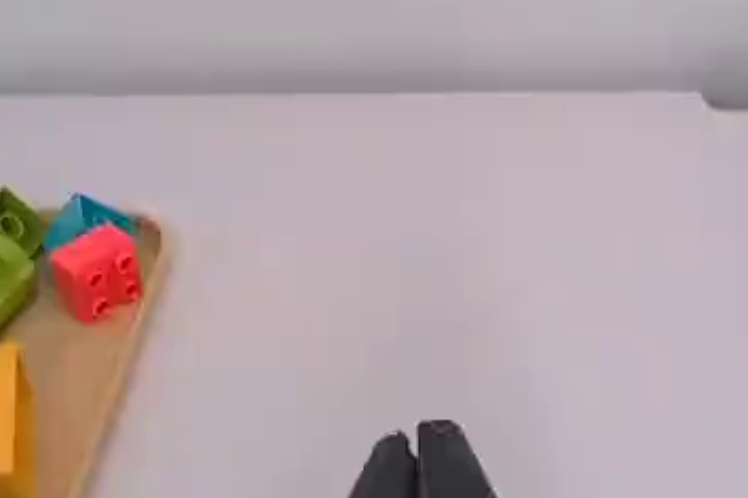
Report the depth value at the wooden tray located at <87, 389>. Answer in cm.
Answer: 34.0
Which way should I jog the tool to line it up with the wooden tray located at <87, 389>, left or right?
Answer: left
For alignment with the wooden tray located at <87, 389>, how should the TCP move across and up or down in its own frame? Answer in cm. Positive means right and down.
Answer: (-13.6, 15.7)
